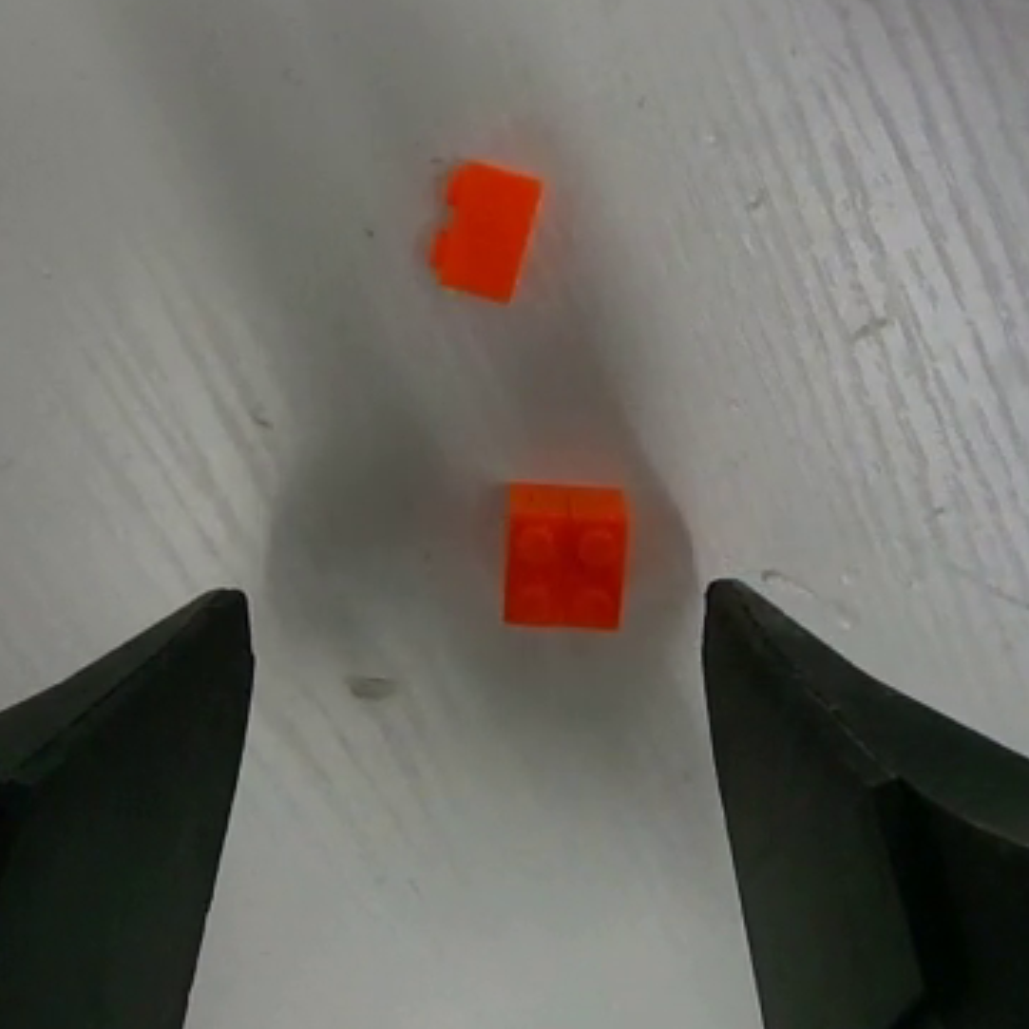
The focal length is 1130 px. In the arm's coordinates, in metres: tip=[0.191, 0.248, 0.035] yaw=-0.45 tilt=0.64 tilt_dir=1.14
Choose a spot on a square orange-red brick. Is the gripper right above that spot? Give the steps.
Square orange-red brick: pixel (568, 554)
Where the gripper would land: (480, 578)
Gap right in the picture: about 0.012 m
Gap up in the picture: about 0.007 m
Picture right, in the arm's axes = (cos(yaw), sin(yaw)) = (cos(-0.45), sin(-0.45)) = (0.900, -0.435)
Picture up, in the arm's axes = (-sin(yaw), cos(yaw)) = (0.435, 0.900)
Move = gap right * picture right + gap up * picture up = 0.012 * (0.900, -0.435) + 0.007 * (0.435, 0.900) = (0.014, 0.001) m
Target = tip + move = (0.191, 0.248) + (0.014, 0.001) = (0.205, 0.249) m
Length of the move = sqrt(0.014^2 + 0.001^2) = 0.014 m
Lined up (within 0.02 m)? 0.014 < 0.02, so yes
